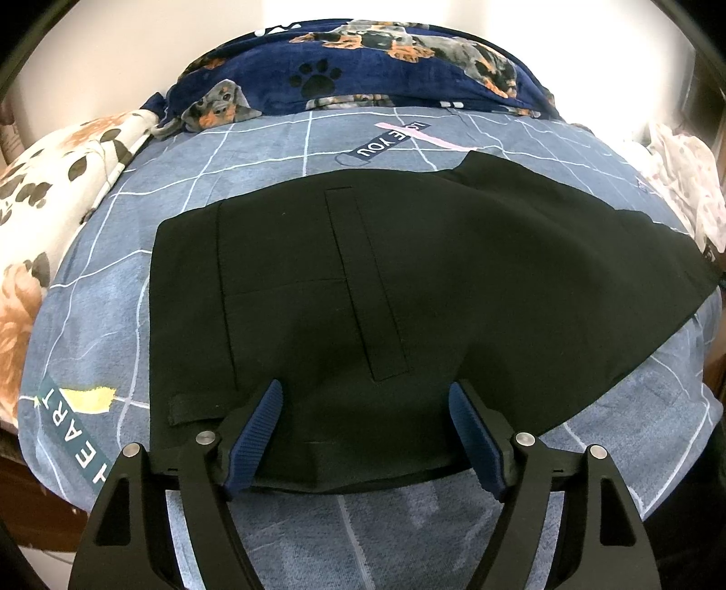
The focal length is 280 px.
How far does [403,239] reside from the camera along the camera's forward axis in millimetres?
150

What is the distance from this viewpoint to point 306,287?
5.19 inches

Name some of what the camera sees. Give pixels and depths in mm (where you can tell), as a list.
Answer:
- floral pillow [50, 191]
- blue grid-pattern bedsheet [272, 154]: 267 mm
- navy dog-print blanket [363, 68]: 312 mm

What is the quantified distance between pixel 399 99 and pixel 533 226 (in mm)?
335

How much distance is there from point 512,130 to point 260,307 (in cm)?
47.5

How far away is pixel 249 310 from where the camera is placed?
0.12 meters

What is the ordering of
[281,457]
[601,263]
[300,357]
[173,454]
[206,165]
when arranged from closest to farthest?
1. [173,454]
2. [281,457]
3. [300,357]
4. [601,263]
5. [206,165]

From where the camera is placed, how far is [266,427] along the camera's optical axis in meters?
0.09

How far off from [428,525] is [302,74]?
50.8 cm

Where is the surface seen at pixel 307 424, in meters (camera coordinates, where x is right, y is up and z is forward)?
(-0.023, -0.048, 0.106)

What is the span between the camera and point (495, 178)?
8.42 inches

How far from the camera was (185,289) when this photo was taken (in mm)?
124

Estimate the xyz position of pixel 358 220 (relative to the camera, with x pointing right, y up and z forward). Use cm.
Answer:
(-0.3, 4.9, 15.2)

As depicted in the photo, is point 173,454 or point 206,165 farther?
point 206,165

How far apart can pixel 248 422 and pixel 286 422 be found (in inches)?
1.15

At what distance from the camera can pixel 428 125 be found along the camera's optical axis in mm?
317

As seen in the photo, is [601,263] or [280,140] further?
[280,140]

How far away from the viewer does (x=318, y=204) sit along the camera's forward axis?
15.5cm
